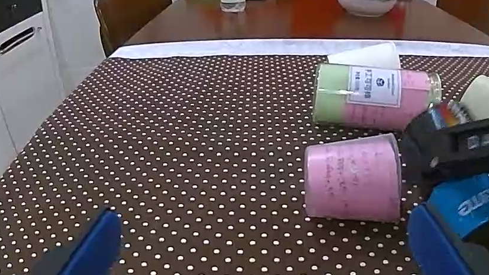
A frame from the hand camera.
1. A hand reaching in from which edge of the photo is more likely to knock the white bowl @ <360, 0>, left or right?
right
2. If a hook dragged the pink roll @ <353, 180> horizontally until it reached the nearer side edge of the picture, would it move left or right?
right
